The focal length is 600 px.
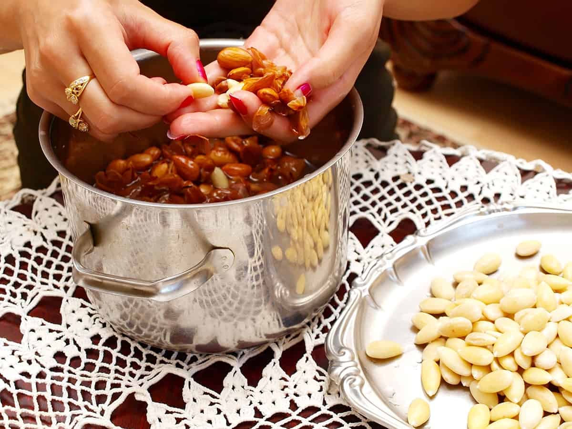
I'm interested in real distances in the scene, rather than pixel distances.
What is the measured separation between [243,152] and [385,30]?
1019 millimetres

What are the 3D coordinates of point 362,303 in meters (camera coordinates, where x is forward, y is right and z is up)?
(0.48, 0.06, -0.07)

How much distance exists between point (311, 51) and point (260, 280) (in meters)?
0.25

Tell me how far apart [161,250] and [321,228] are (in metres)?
0.11

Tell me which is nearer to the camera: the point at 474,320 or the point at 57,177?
the point at 474,320

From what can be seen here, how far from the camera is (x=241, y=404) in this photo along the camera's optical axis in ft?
1.43

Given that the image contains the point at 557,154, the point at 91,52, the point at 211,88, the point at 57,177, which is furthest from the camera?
the point at 557,154

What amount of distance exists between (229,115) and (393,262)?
0.18 metres

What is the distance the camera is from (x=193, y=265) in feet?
1.29

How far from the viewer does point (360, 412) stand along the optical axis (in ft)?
1.31

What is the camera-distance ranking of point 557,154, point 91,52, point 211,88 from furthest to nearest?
point 557,154 > point 211,88 > point 91,52

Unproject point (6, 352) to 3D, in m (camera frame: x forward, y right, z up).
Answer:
(0.47, -0.22, -0.11)

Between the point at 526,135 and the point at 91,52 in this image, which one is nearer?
the point at 91,52

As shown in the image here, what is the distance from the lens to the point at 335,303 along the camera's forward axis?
0.52m

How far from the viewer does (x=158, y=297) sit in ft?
1.23

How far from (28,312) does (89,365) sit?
0.08 m

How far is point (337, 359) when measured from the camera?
43 cm

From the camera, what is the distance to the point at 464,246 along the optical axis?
1.77ft

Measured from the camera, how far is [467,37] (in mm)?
1332

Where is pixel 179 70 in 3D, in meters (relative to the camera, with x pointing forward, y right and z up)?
(0.47, -0.08, 0.11)

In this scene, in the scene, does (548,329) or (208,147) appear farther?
(208,147)

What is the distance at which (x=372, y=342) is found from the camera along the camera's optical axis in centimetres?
45

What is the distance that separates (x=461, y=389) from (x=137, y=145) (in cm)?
36
